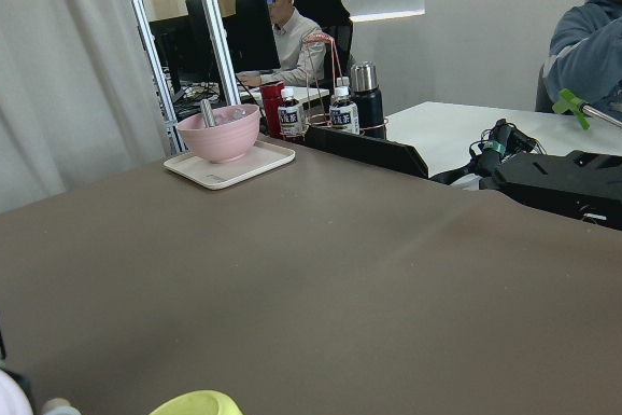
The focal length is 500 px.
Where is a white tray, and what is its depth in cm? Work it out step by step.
Pixel: (263, 156)
Endpoints: (179, 174), (294, 156)
Size in pixels = sqrt((294 - 179)^2 + (174 - 156)^2) = 116 px
Real size: about 26.5 cm
Distance from the camera = focal length * real size / size in pixels = 500 * 26.5 / 116 = 114.2 cm
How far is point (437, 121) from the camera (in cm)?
145.5
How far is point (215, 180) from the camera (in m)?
1.052
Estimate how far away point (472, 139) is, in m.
1.256
